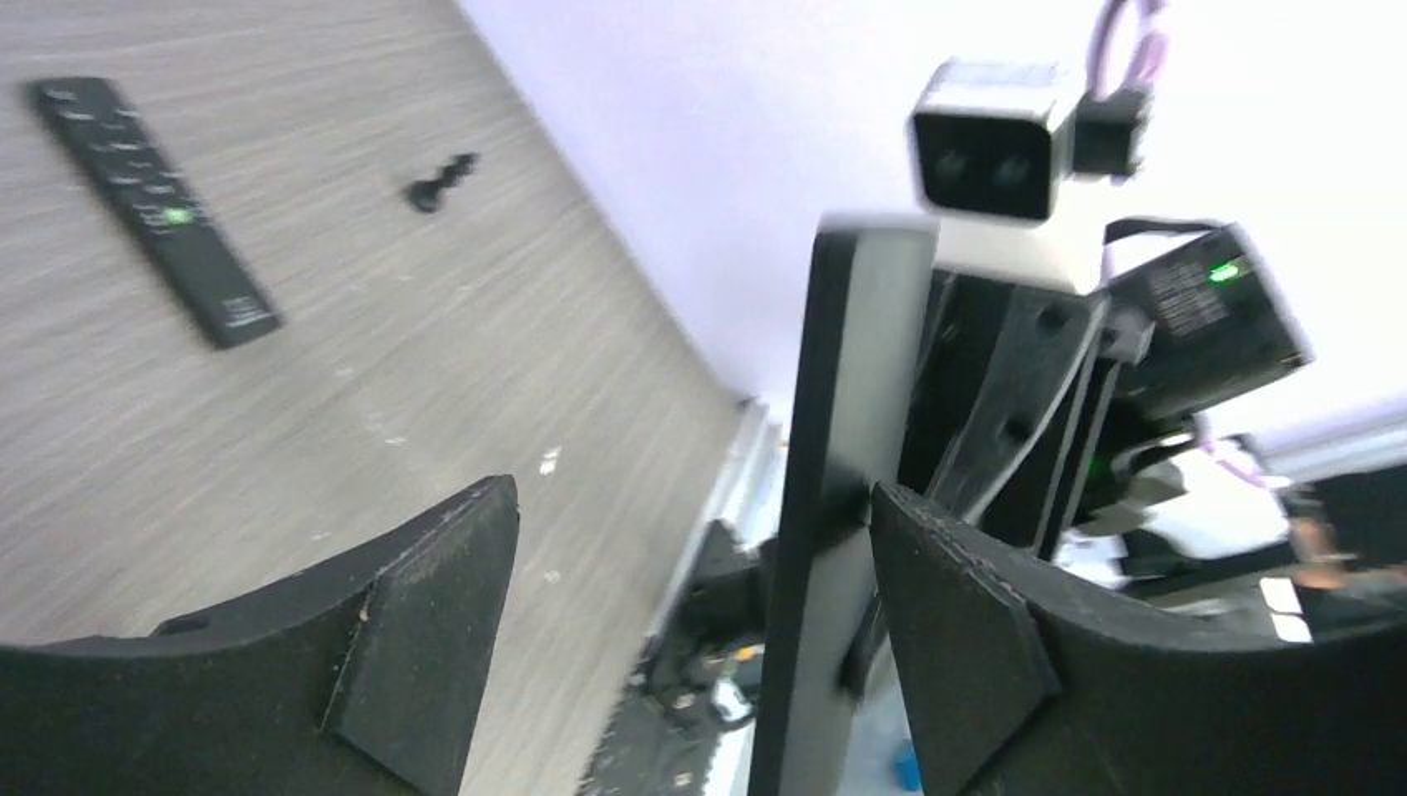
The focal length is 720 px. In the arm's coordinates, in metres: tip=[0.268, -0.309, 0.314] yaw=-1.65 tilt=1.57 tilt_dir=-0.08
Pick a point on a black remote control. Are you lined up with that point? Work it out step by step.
Black remote control: pixel (95, 123)
Where the gripper would land if lowered vertically: (688, 488)
Error right in the image ≈ -0.144 m
Error up in the image ≈ 0.261 m
Image right, in the arm's axes = (cos(yaw), sin(yaw)) = (cos(-1.65), sin(-1.65)) = (-0.079, -0.997)
Image up, in the arm's axes = (-sin(yaw), cos(yaw)) = (0.997, -0.079)
Move = error right · image right + error up · image up = -0.144 · (-0.079, -0.997) + 0.261 · (0.997, -0.079) = (0.272, 0.123) m
Target = tip + move = (0.268, -0.309) + (0.272, 0.123) = (0.540, -0.186) m
Distance to move = √(0.272² + 0.123²) = 0.299 m
Lined up (within 0.02 m)? 0.299 ≥ 0.02, so no
